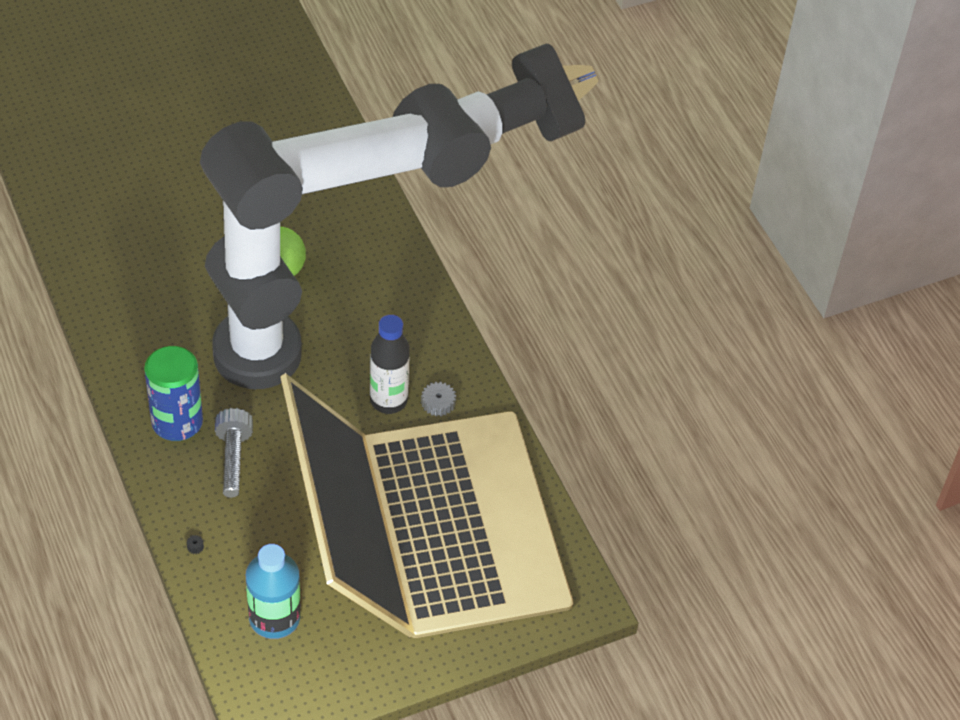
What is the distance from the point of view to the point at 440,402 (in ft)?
8.837

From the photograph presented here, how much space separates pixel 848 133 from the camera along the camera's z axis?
12.259 feet

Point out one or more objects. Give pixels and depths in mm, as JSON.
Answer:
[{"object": "bolt", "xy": [233, 434], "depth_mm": 2624}, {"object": "gear", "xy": [195, 544], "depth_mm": 2544}]

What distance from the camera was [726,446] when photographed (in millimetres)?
3852

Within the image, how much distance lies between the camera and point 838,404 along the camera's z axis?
3.926 m

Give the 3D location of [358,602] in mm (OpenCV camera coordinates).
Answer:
(-141, 281, 2394)

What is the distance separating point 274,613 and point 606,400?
5.115 feet

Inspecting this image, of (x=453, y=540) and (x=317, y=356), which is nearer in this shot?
(x=453, y=540)

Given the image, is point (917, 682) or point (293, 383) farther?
point (917, 682)

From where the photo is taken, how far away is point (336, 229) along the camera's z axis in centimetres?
288.7

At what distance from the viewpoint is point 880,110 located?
360.5cm

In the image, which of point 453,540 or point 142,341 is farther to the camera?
point 142,341

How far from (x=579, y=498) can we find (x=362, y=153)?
1.403m

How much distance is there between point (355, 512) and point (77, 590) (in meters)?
1.240

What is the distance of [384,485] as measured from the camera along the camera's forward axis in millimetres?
2612

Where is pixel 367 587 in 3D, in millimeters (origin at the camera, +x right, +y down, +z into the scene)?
(-132, 267, 2422)

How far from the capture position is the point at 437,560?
254.8 centimetres

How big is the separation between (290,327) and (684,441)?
130.3cm
